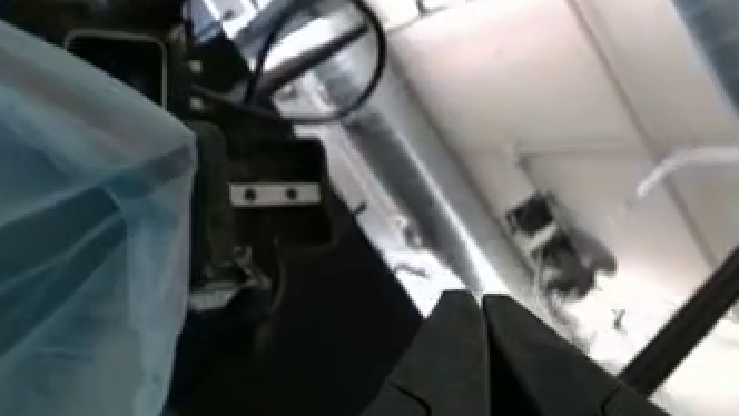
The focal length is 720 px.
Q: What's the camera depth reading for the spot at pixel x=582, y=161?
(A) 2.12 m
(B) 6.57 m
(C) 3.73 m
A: C
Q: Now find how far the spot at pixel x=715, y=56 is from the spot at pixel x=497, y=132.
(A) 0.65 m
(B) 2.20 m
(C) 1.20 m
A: B
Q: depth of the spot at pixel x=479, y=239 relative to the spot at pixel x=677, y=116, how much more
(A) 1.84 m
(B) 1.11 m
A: A
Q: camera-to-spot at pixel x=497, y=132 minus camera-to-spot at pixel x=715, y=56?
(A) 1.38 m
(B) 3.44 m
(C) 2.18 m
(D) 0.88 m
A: C
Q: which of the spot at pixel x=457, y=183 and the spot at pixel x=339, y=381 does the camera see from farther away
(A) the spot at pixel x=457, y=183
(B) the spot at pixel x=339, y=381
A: A
